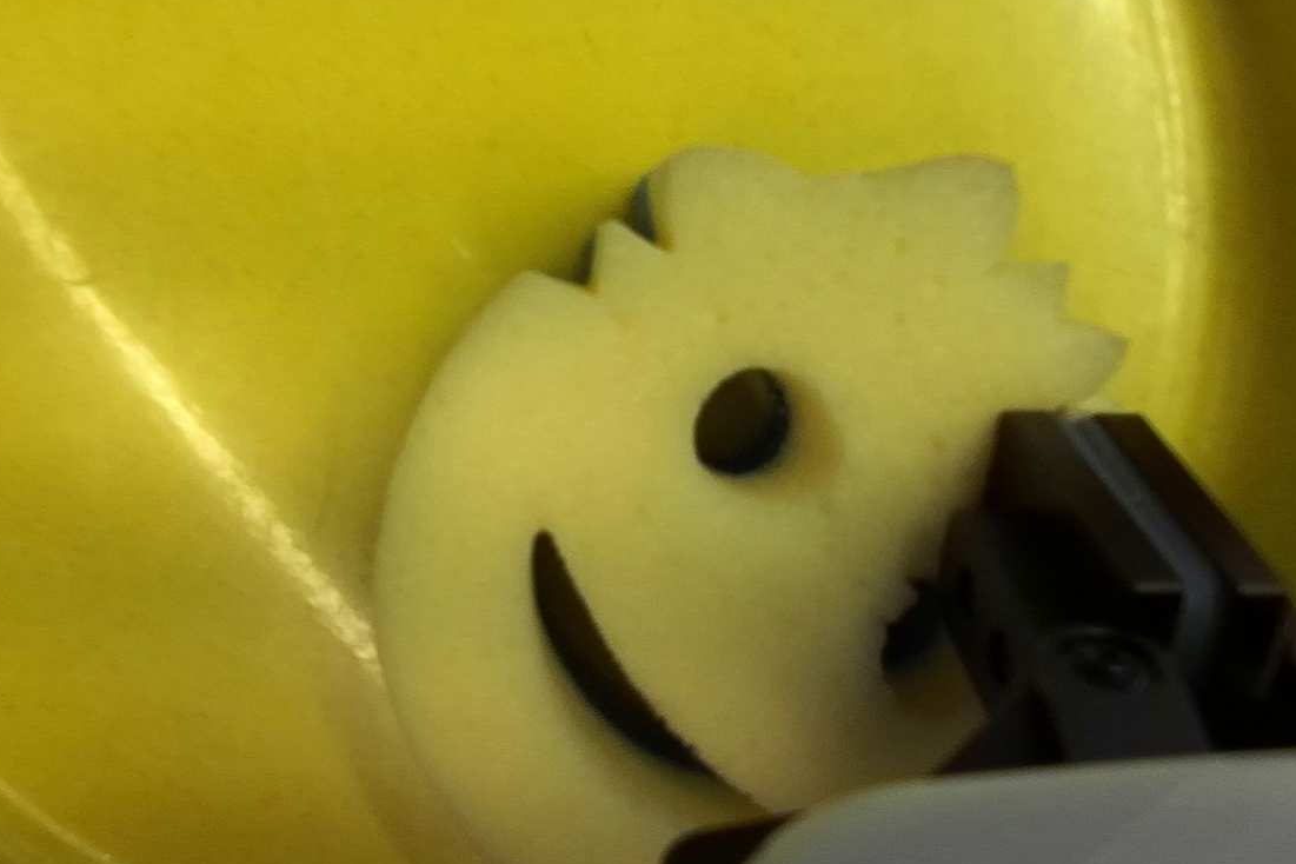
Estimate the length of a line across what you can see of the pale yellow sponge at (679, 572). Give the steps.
True size: about 10.1 cm
Edges: (457, 808), (1016, 214)
Size in the image = sqrt((1016 - 457)^2 + (808 - 214)^2) = 816 px
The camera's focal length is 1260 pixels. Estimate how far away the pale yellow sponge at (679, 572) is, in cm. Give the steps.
Depth = focal length * true size / size in the image = 1260 * 10.1 / 816 = 15.6 cm
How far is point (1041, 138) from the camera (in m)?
0.180
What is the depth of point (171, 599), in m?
0.191
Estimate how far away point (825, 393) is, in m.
0.155
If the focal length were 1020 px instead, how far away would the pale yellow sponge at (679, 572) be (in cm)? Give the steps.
Depth = focal length * true size / size in the image = 1020 * 10.1 / 816 = 12.6 cm
